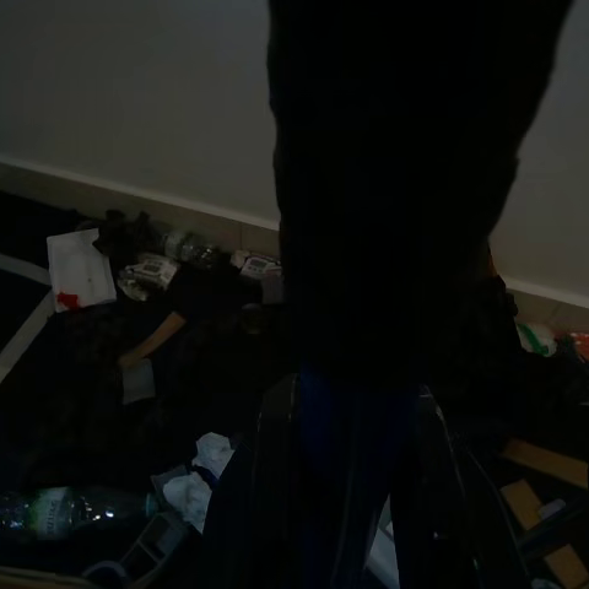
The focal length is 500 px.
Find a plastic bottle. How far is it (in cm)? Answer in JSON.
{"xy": [47, 514], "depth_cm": 59.4}
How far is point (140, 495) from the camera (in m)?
0.636
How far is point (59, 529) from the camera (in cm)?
59.1
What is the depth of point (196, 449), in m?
0.702
